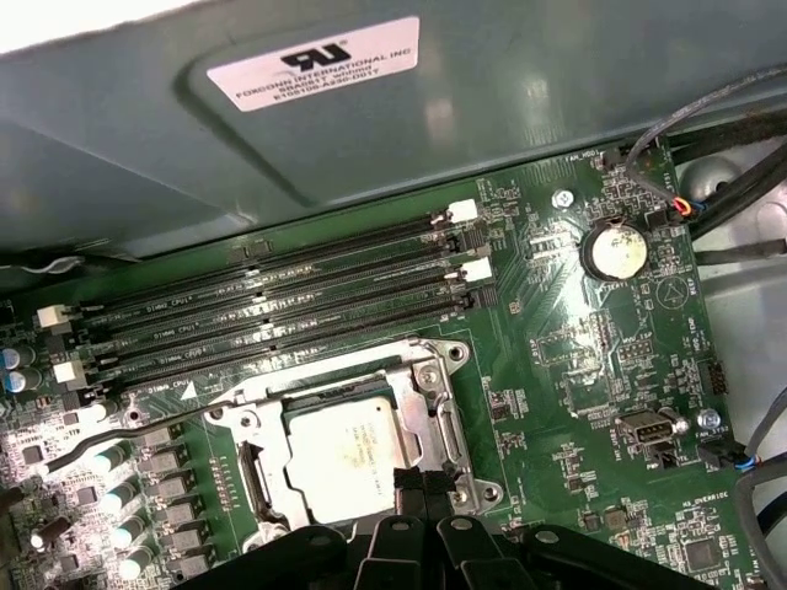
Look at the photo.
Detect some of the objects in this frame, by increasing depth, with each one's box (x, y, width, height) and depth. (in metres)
- silver screw: [535, 530, 25, 15]; 0.103 m
- black cable: [625, 64, 162, 142]; 0.150 m
- silver cylindrical capacitor: [31, 516, 40, 35]; 0.178 m
- silver cylindrical capacitor: [0, 344, 37, 27]; 0.178 m
- silver cylindrical capacitor: [90, 445, 35, 29]; 0.179 m
- silver cylindrical capacitor: [100, 482, 36, 32]; 0.179 m
- silver cylindrical capacitor: [4, 368, 39, 25]; 0.180 m
- silver cylindrical capacitor: [111, 515, 34, 34]; 0.180 m
- silver screw: [552, 189, 22, 20]; 0.181 m
- black cable: [733, 454, 54, 136]; 0.181 m
- silver cylindrical capacitor: [118, 546, 36, 34]; 0.181 m
- silver screw: [696, 408, 26, 22]; 0.183 m
- green motherboard: [0, 145, 756, 445]; 0.184 m
- black cable: [41, 401, 193, 75]; 0.185 m
- black cable: [690, 143, 97, 97]; 0.188 m
- black cable: [669, 108, 118, 42]; 0.194 m
- black cable: [695, 238, 92, 28]; 0.196 m

